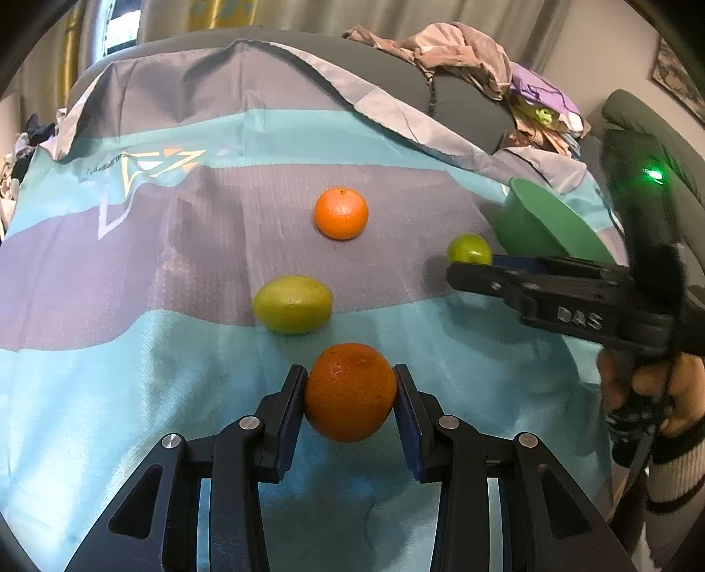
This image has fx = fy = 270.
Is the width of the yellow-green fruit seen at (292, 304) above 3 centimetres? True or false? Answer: true
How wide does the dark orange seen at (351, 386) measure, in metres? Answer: 0.033 metres
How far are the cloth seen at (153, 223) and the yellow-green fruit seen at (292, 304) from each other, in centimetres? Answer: 13.8 centimetres
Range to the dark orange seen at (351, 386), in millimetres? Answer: 91 millimetres
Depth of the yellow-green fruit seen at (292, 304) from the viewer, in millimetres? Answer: 143 millimetres
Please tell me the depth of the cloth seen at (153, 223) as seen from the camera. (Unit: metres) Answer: 0.162 metres
